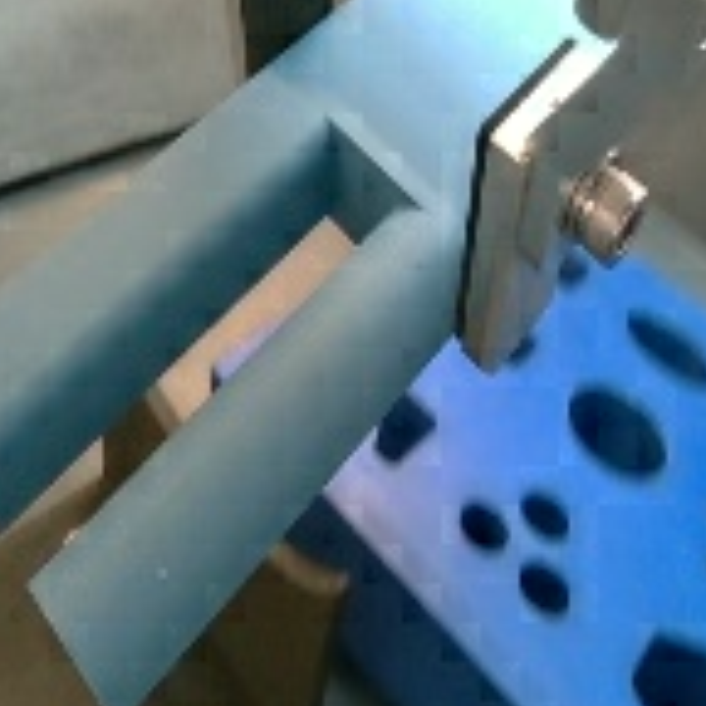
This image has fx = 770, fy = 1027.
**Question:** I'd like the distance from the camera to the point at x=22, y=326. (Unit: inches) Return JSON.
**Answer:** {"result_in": 4.8}

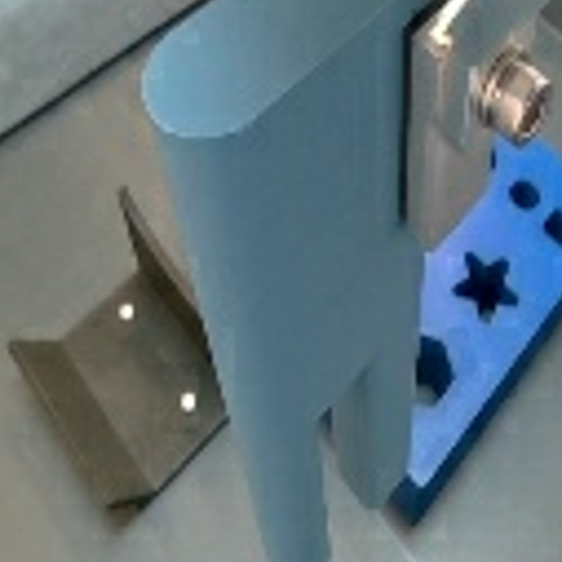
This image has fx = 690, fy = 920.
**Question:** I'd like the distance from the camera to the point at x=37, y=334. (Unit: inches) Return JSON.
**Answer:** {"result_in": 20.9}

